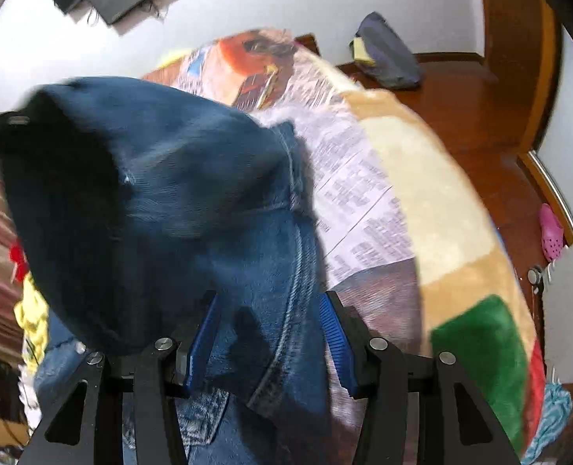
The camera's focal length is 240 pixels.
How far from the camera would you say the spot at (344, 321) is?
3.5 inches
6 inches: is the spot at (372, 371) farther than that from the camera? Return a boolean.
false
Tell me the distance from the viewpoint to the spot at (333, 414).
4.1 inches
Work out how far the spot at (360, 287) is from the camera's viewpoint.
5.5 inches
How far into the scene is the spot at (265, 329), counting from the camera?
5.1 inches
